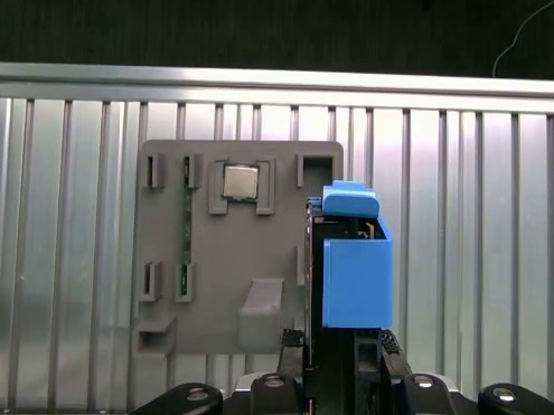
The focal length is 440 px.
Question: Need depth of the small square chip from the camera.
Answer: 441 millimeters, roughly.

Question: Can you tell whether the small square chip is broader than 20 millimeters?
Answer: Yes

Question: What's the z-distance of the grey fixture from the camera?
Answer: 448 millimeters.

